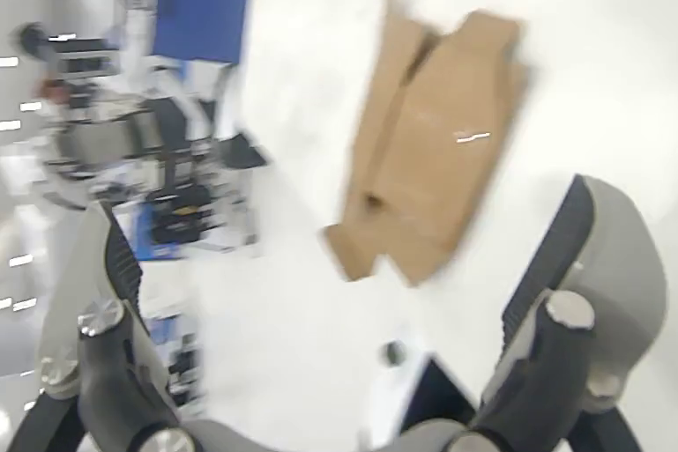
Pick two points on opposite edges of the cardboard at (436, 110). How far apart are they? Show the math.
True size ≈ 15.6 cm
Endpoints: (396, 264), (458, 27)
Apparent size = sqrt((458 - 396)^2 + (264 - 27)^2) = 245 px
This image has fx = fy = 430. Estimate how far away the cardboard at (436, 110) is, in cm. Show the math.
Depth = focal length * true size / apparent size = 430 * 15.6 / 245 = 27.4 cm
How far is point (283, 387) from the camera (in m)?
2.783
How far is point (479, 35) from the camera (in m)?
0.238
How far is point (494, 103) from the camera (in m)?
0.223
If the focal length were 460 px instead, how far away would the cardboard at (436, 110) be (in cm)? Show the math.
Depth = focal length * true size / apparent size = 460 * 15.6 / 245 = 29.3 cm
